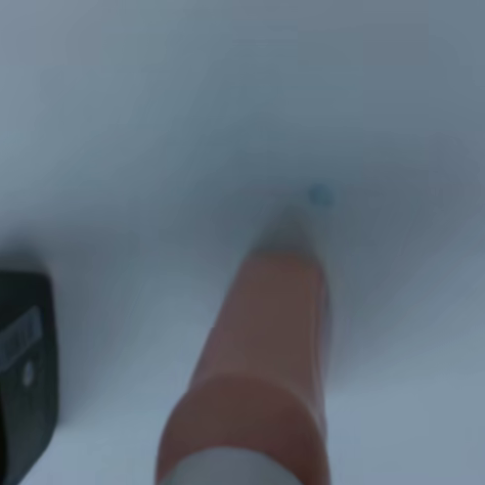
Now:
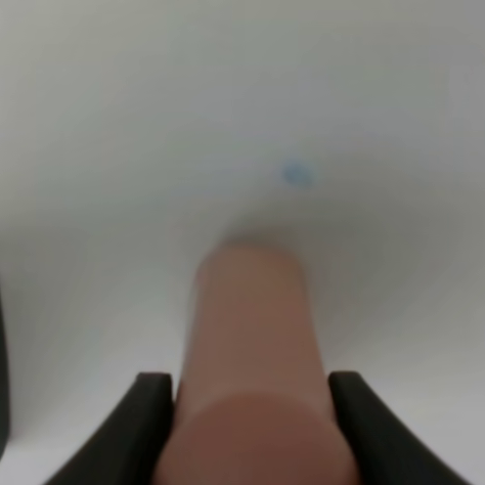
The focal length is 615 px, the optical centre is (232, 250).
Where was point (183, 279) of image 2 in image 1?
[216, 286]
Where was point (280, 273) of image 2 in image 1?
[304, 283]
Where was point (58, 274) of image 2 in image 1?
[106, 280]
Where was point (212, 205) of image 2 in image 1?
[243, 222]
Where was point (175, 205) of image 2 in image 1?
[211, 221]
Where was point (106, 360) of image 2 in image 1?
[146, 356]
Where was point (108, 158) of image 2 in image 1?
[154, 180]
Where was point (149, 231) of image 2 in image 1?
[188, 244]
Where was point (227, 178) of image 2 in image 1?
[257, 199]
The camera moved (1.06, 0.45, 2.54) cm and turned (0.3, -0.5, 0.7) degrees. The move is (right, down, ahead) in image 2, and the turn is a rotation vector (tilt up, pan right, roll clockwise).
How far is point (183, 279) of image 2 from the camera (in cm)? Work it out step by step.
Same point in image 1: (216, 286)
Lens distortion: small
Without the rotation = (216, 286) rotated by (-0.3, 0.5, -0.7) degrees = (222, 289)
Disparity in x = 222 - 183 = 39 px
Pixels from centre = 222 - 232 = -10 px
Depth = (focal length · move right - pixels from centre · move ahead) / disparity = (615 · 1.06 - (-10) · 2.54) / 39 = (651.9 - (-25.4)) / 39 = 677.3 / 39 = 17.4 cm
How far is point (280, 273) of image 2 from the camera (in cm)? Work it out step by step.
Same point in image 1: (304, 283)
Lens distortion: small
Without the rotation = (304, 283) rotated by (-0.3, 0.5, -0.7) degrees = (310, 285)
Disparity in x = 310 - 280 = 30 px
Pixels from centre = 310 - 232 = 78 px
Depth = (focal length · move right - pixels from centre · move ahead) / disparity = (615 · 1.06 - 78 · 2.54) / 30 = (651.9 - 198.12) / 30 = 453.78 / 30 = 15.1 cm
